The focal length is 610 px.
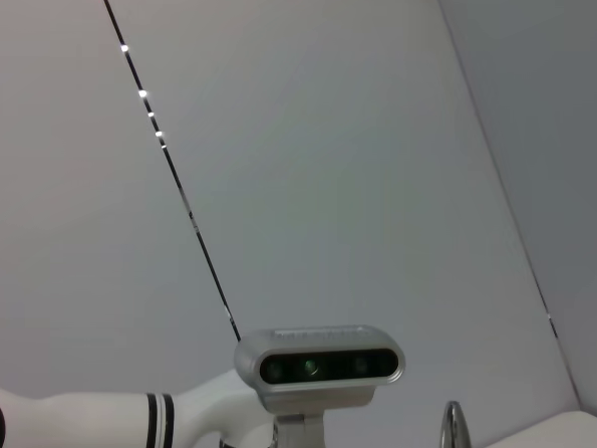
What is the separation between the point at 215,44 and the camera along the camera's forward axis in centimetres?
76.8

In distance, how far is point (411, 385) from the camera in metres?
0.81

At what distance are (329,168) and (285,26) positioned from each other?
18.7cm

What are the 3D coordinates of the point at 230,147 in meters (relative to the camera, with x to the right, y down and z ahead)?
(-0.086, -0.097, 0.772)

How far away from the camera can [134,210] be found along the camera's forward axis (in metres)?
0.76

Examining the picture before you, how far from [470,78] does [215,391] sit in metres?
0.55

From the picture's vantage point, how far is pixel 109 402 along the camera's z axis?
41.9cm

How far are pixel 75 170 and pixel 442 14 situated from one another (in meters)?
0.51

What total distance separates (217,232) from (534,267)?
1.388 ft

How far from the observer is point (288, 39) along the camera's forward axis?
0.78 meters

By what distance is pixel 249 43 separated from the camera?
77.4cm

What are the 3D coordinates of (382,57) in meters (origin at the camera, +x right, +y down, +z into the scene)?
(0.110, -0.217, 0.795)

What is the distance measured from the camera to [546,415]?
82.9 centimetres

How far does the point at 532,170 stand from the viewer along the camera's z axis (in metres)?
0.73

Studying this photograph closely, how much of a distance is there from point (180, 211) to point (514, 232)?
0.44m

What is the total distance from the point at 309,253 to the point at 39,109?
1.209 feet

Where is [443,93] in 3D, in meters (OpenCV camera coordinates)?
(0.193, -0.172, 0.806)

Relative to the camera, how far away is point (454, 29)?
78.7 cm
